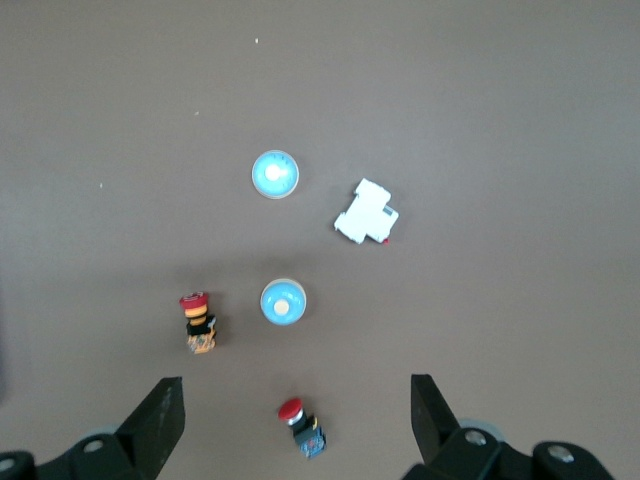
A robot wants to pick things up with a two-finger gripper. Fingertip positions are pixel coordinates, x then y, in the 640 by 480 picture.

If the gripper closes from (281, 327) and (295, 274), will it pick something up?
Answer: Yes

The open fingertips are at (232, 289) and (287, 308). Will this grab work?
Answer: No

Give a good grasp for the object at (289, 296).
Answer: [[256, 290], [311, 309]]

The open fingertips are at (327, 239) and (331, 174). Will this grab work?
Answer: No

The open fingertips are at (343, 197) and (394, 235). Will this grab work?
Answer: Yes

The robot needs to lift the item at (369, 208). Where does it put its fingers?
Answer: [[363, 244], [373, 180]]

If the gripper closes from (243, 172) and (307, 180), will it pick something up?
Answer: Yes

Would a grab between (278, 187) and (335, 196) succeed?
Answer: No

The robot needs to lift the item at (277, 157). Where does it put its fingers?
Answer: [[257, 199], [294, 151]]

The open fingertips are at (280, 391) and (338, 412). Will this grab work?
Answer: No

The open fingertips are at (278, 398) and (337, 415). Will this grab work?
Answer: No

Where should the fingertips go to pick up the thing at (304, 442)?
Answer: [[288, 433], [321, 412]]

